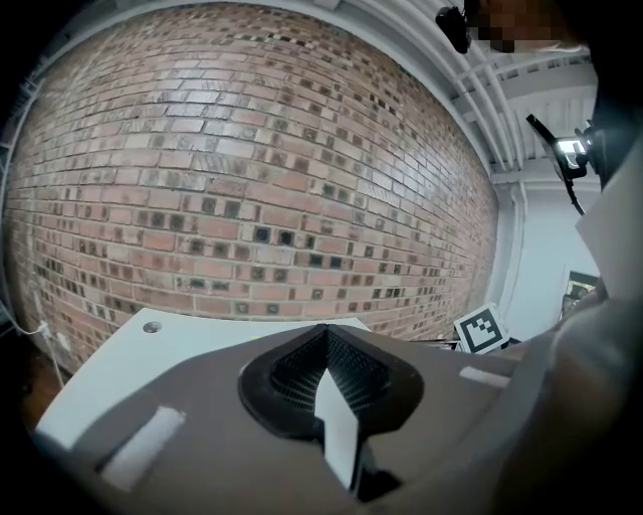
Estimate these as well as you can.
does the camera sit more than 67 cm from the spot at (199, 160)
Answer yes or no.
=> No.
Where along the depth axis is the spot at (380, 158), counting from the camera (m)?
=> Roughly 0.555 m.
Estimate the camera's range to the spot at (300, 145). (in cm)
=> 43.2 cm.
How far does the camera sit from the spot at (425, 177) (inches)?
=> 27.0 in, roughly.
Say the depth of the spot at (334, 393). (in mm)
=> Estimated at 254 mm.
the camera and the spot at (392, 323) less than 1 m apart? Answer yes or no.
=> Yes.
